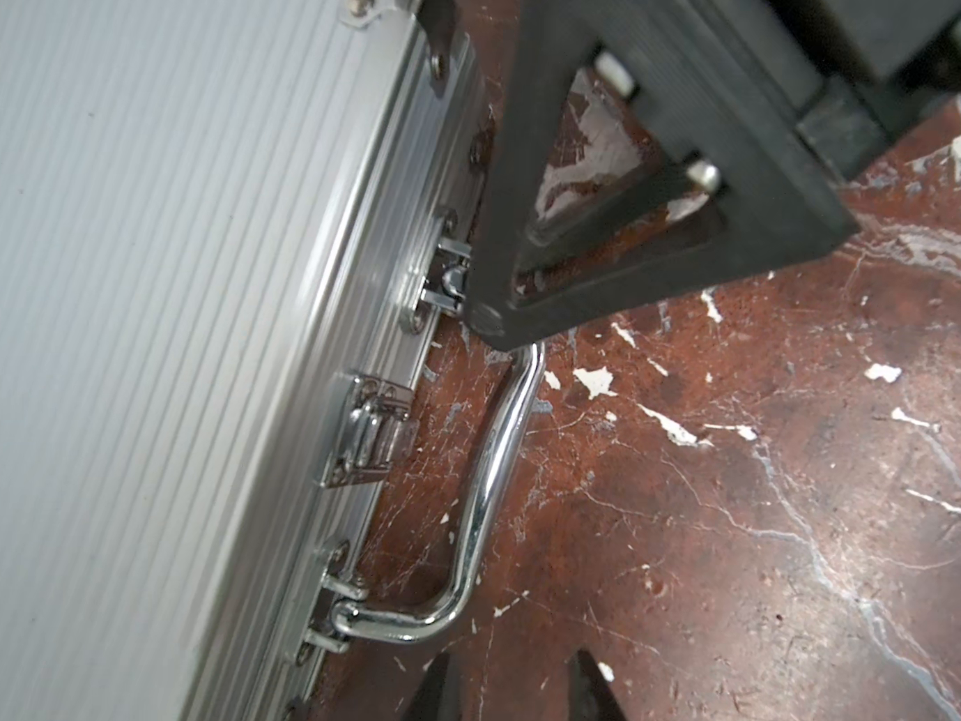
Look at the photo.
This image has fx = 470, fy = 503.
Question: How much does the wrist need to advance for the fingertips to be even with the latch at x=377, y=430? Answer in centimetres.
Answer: 5.2 cm from the fingertips.

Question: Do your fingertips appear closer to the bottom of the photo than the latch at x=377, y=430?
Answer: Yes.

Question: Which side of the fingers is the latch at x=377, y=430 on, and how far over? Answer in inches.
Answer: My estimate is 1.5 in left.

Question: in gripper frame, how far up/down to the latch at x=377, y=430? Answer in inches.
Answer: Shift 1.0 in up.

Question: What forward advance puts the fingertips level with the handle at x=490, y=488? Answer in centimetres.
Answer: The handle at x=490, y=488: 5.9 cm.

